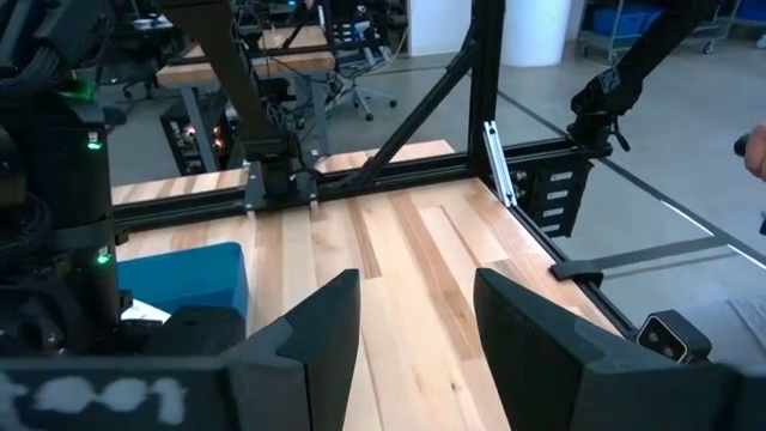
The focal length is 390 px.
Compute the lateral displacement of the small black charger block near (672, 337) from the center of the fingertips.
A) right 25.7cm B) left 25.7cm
A
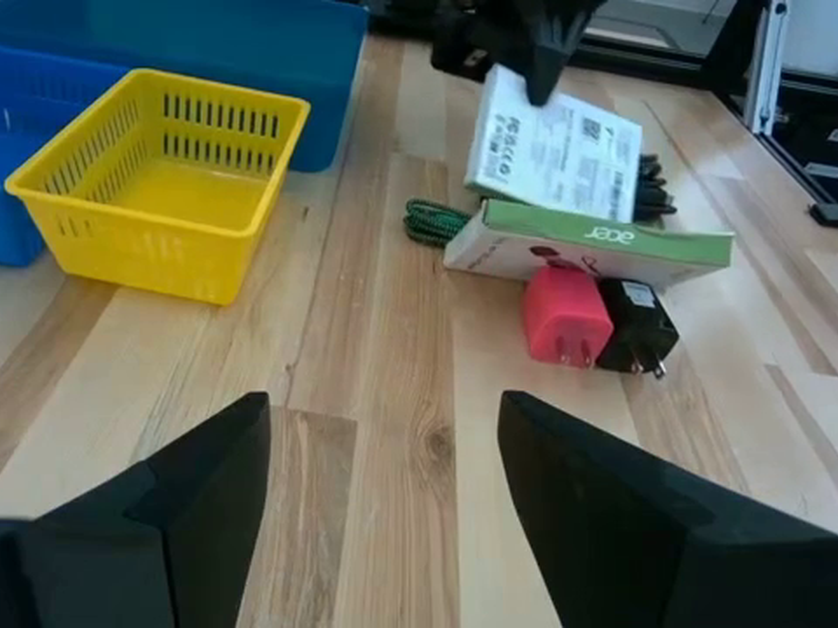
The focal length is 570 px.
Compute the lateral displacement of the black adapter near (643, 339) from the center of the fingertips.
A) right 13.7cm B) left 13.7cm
A
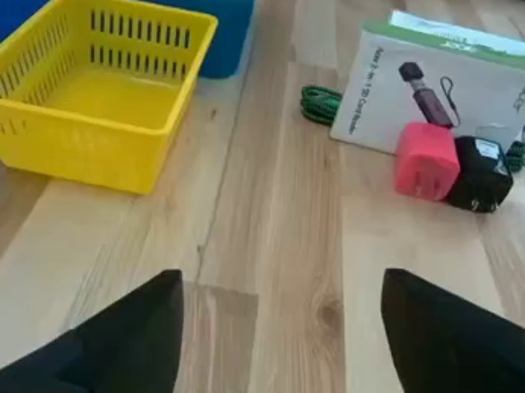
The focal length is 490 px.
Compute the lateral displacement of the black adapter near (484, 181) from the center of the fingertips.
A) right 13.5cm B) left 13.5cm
A
